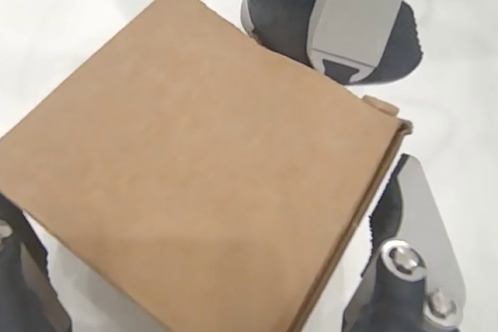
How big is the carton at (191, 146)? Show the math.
Actual size ≈ 8.6 cm
Edges: (85, 62), (336, 263)
Apparent size = √((336 - 85)² + (263 - 62)²) = 322 px
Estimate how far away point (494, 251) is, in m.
0.174
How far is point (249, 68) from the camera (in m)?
0.107
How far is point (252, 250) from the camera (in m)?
0.084
